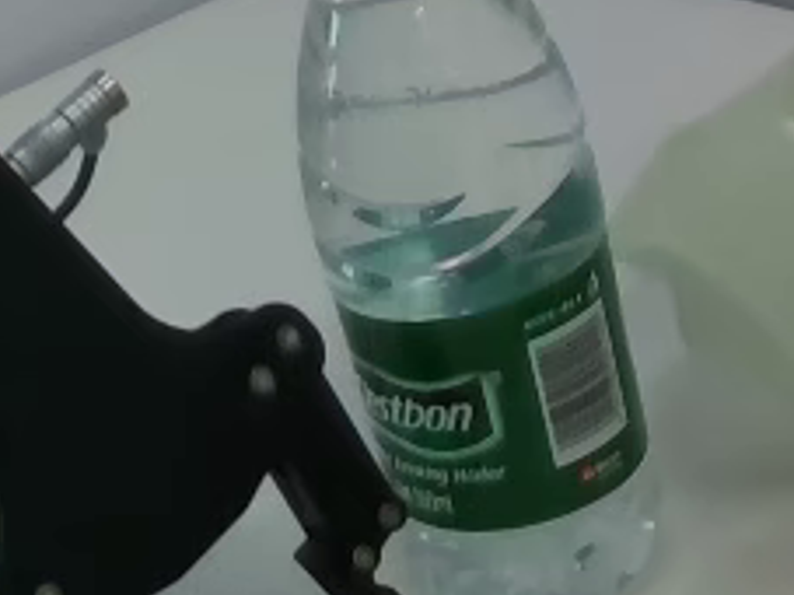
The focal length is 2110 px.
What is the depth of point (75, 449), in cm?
38.0
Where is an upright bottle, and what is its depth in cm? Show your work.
Position in the image: (463, 250)
Opposite edges: (316, 238), (597, 167)
Span in pixels = √((597 - 316)² + (238 - 167)²) = 290 px
Physical span ≈ 5.8 cm
Distance = focal length × physical span / span in pixels = 2110 × 5.8 / 290 = 42.2 cm
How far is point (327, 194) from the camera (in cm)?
42.7
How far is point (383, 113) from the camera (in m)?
0.41
